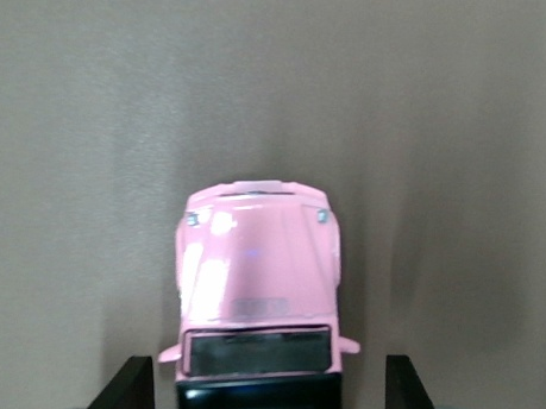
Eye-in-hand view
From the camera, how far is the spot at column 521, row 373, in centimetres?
Approx. 16.7 cm.

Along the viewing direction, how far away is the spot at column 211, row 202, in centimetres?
Approx. 13.9 cm.

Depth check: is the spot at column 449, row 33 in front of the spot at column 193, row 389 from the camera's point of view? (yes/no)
No.

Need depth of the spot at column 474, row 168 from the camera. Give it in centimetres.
Approx. 16.4 cm.

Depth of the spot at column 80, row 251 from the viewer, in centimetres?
Approx. 16.2 cm.

